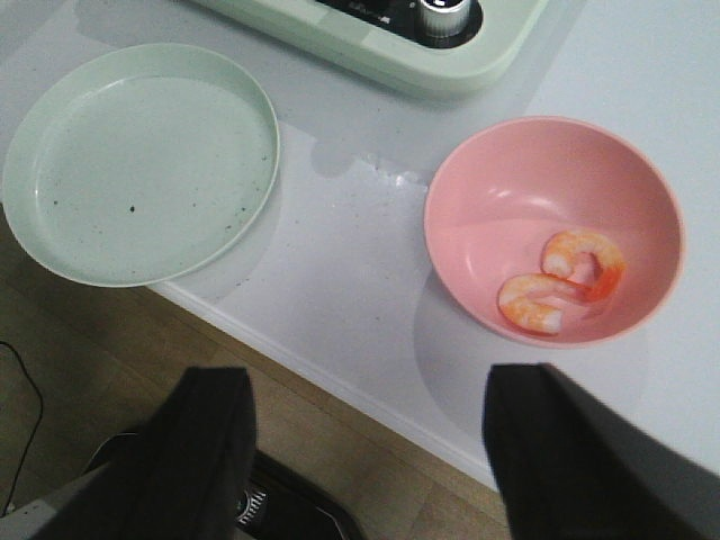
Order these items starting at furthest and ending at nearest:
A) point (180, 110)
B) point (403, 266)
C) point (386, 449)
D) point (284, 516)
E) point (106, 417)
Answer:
point (106, 417) → point (386, 449) → point (284, 516) → point (180, 110) → point (403, 266)

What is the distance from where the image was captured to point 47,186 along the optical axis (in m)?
0.384

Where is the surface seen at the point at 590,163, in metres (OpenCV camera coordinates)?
(0.138, -0.055, 0.329)

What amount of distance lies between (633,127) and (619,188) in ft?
0.267

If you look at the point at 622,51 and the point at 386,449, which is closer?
the point at 622,51

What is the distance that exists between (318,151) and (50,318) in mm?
1057

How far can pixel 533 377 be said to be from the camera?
0.342 ft

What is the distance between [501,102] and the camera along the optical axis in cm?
39.5

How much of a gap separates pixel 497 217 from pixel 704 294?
0.130m

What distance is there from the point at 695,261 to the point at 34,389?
1219 millimetres

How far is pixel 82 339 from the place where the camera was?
3.875 feet

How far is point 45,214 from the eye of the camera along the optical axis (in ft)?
1.227

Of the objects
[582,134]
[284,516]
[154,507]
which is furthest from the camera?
[284,516]

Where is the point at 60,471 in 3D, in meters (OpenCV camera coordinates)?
(-0.576, 0.418, 1.086)

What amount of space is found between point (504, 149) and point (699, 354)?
16.3cm

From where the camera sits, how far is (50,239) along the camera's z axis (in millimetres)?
366

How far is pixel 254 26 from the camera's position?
0.393 metres

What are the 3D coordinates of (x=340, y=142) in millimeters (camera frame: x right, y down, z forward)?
(-12, -80, 389)

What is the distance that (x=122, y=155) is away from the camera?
0.391 m

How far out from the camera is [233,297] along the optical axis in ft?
1.149

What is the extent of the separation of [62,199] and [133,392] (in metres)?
0.850

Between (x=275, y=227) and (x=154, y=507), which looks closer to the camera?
(x=154, y=507)

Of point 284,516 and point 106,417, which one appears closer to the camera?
point 284,516
